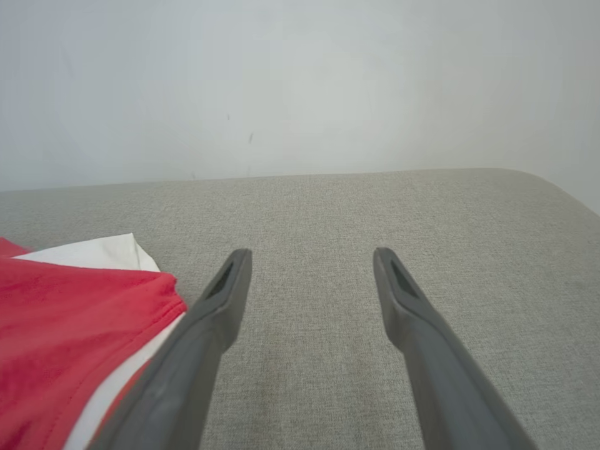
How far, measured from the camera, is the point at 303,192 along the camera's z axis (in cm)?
35.2

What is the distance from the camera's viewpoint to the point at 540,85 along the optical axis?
18.39 inches

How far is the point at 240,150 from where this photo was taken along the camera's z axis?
54.7cm

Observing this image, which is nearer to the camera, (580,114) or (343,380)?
(343,380)

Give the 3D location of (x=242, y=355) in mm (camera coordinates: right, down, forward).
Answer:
(-35, 79, 187)

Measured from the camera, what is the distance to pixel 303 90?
486 mm

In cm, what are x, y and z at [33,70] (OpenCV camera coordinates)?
(-40.8, -23.6, 47.6)

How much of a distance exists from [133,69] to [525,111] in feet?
2.097

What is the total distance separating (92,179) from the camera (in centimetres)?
58.3

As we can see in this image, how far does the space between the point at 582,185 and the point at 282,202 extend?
646 mm

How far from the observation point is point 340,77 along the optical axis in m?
0.473

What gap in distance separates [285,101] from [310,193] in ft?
0.732

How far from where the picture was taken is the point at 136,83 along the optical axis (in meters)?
0.485

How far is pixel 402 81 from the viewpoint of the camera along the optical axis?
0.474 metres

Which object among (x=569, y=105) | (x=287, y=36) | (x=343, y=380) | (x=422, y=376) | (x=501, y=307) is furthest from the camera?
(x=569, y=105)

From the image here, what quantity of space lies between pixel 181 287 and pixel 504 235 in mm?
279

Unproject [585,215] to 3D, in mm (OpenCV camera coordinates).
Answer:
(304, -10, 301)

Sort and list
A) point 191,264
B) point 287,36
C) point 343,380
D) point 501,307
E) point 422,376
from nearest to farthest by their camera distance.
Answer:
point 422,376, point 343,380, point 501,307, point 191,264, point 287,36

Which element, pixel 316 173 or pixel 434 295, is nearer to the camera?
pixel 434 295

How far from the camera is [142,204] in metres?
0.344

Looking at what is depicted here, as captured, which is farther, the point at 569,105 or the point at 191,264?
the point at 569,105

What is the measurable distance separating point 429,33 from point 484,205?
0.288 metres

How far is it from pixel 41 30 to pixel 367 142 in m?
0.517
